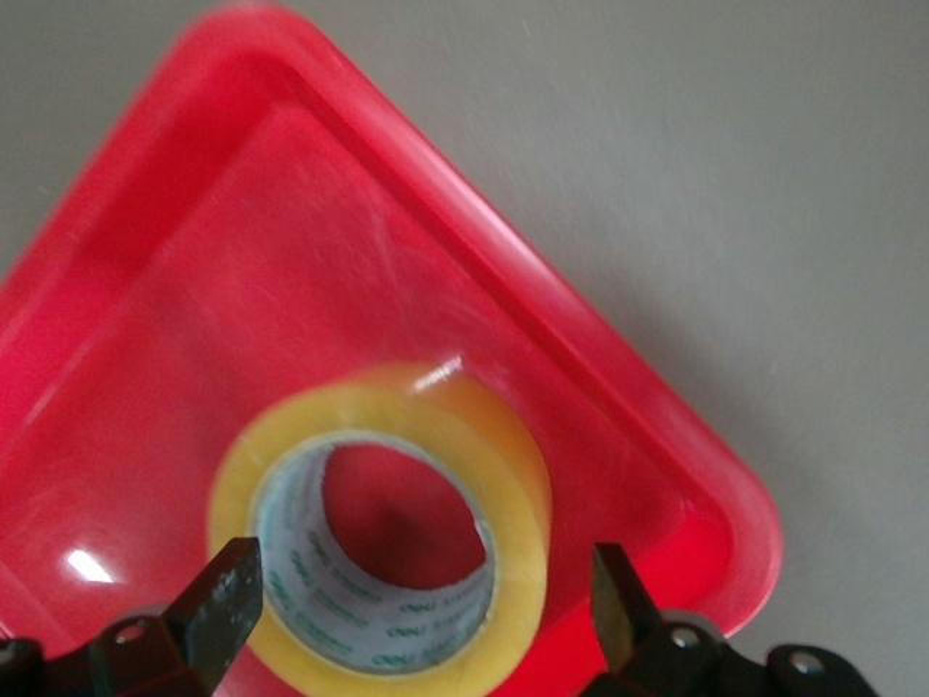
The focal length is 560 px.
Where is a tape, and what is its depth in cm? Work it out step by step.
Pixel: (340, 632)
Edge pixels: (209, 529), (549, 529)
Span in pixels = 549 - 209 = 340 px
Real span: about 11.1 cm
Distance = focal length * real span / span in pixels = 560 * 11.1 / 340 = 18.3 cm
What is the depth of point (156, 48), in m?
0.220
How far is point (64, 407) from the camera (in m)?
0.248
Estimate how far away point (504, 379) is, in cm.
21.1
